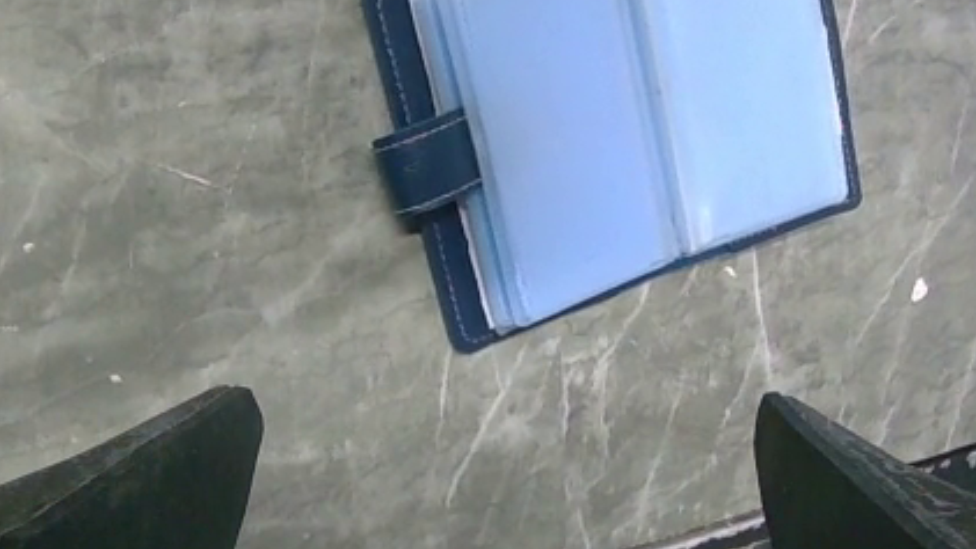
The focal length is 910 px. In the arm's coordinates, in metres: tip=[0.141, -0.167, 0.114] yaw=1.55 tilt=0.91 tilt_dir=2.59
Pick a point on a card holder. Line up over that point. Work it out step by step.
Card holder: at (643, 86)
Where the gripper would land: (327, 332)
Offset right in the picture ≈ 0.092 m
Offset up in the picture ≈ 0.068 m
Picture right, in the arm's axes = (cos(yaw), sin(yaw)) = (cos(1.55), sin(1.55)) = (0.021, 1.000)
Picture up, in the arm's axes = (-sin(yaw), cos(yaw)) = (-1.000, 0.021)
Move = offset right × picture right + offset up × picture up = 0.092 × (0.021, 1.000) + 0.068 × (-1.000, 0.021) = (-0.066, 0.093) m
Goal = tip + move = (0.141, -0.167) + (-0.066, 0.093) = (0.075, -0.074) m
Length of the move = √((-0.066)² + 0.093²) = 0.114 m
Lined up already (within 0.02 m)? 0.114 ≥ 0.02, so no
